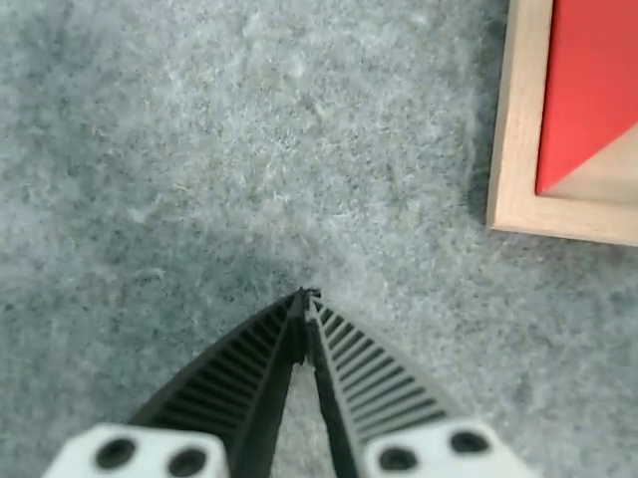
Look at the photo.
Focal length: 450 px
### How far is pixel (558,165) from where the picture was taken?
About 0.123 meters.

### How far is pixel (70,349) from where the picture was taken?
About 0.140 meters.

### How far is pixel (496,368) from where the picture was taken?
About 0.129 meters.

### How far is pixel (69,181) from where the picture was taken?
About 0.144 meters.

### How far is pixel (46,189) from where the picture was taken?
About 0.145 meters.

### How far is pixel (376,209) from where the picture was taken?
About 0.136 meters.

